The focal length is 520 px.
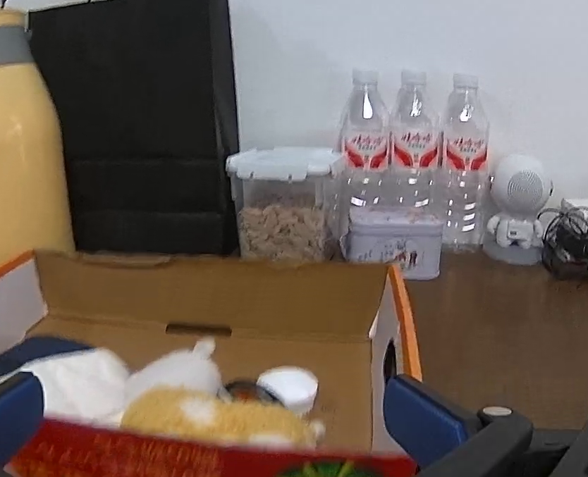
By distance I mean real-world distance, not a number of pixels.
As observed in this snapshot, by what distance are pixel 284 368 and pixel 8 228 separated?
326 mm

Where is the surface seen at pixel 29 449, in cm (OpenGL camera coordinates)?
(-12.9, -10.7, -22.3)

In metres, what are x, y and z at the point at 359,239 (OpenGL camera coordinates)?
(0.071, -0.001, -0.565)

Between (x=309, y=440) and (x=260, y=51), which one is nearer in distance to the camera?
(x=309, y=440)

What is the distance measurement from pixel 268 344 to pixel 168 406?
18.3 cm

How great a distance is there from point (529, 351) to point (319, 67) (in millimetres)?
422

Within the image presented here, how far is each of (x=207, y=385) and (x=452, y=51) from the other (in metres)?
0.528

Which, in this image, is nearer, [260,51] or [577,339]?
[577,339]

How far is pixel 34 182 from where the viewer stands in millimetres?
492

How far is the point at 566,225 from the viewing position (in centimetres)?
61.1

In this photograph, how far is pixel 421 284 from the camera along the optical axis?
0.556 meters

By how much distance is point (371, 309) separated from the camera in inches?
16.65

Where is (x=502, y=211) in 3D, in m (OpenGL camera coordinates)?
(0.268, 0.035, -0.636)

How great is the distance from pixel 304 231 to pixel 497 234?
0.866 feet

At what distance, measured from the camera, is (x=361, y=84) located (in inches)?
24.36

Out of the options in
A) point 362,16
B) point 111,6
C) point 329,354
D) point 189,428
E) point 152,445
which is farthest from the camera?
point 362,16

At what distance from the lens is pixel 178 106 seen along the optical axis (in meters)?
0.562

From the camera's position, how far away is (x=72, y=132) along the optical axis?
0.592 meters

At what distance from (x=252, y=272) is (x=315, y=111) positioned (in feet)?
1.021

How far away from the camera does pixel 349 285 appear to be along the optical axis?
1.373 ft

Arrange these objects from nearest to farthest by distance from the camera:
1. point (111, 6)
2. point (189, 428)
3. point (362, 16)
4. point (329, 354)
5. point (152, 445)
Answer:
point (152, 445) → point (189, 428) → point (329, 354) → point (111, 6) → point (362, 16)

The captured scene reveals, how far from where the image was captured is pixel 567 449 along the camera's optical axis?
80mm

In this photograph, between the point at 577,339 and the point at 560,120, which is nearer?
the point at 577,339
